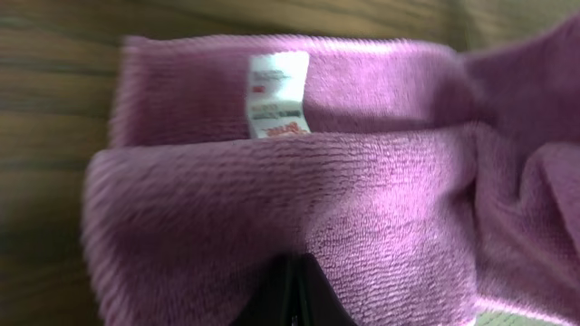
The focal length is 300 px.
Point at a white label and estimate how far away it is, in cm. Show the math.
Location: (278, 69)
Edges: (246, 95), (302, 94)
Span in pixels = sqrt((302 - 246)^2 + (95 - 94)^2) = 56 px
True span: about 2.0 cm
Distance = focal length * true span / span in pixels = 300 * 2.0 / 56 = 10.7 cm
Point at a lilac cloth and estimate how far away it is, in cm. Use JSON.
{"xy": [423, 193], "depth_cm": 11.3}
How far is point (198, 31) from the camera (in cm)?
8.9
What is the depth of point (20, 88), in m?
0.069
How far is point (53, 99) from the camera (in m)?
0.072
